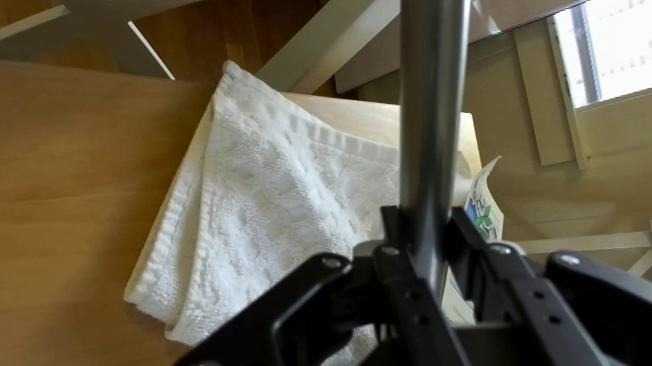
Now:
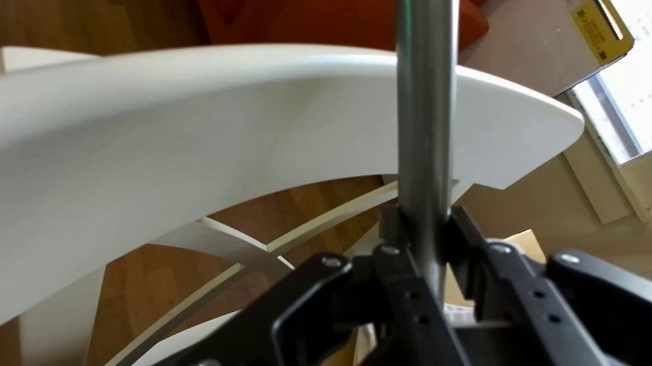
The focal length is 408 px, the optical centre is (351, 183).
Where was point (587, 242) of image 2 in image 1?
[520, 183]
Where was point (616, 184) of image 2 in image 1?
[566, 127]
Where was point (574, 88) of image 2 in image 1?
[556, 16]
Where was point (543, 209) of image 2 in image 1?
[488, 141]
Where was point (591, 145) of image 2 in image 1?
[554, 82]
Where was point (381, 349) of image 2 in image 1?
on the gripper
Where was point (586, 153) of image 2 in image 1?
[546, 89]
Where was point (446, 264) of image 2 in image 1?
on the gripper
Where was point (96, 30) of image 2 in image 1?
out of view
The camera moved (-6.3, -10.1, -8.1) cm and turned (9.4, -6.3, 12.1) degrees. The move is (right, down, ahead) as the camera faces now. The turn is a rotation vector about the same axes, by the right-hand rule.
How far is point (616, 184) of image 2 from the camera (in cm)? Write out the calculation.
Match in image 1: (566, 127)
Lens distortion: small
Corrected for the turn = (566, 127) rotated by (-9.4, 6.3, -12.1) degrees = (611, 142)
Shift in y = 142 - 184 = -42 px
Pixels from centre = 142 - 183 = -41 px
Depth = (focal length · move down - pixels from centre · move ahead) / shift = (408 · (-10.1) - (-41) · (-8.1)) / (-42) = (-4120.8 - 332.1) / (-42) = -4452.9 / (-42) = 106.0 cm
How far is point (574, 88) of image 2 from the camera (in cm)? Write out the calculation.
Match in image 1: (556, 16)
Lens distortion: small
Corrected for the turn = (556, 16) rotated by (-9.4, 6.3, -12.1) degrees = (567, 40)
Shift in y = 40 - 88 = -48 px
Pixels from centre = 40 - 183 = -143 px
Depth = (focal length · move down - pixels from centre · move ahead) / shift = (408 · (-10.1) - (-143) · (-8.1)) / (-48) = (-4120.8 - 1158.3) / (-48) = -5279.1 / (-48) = 110.0 cm
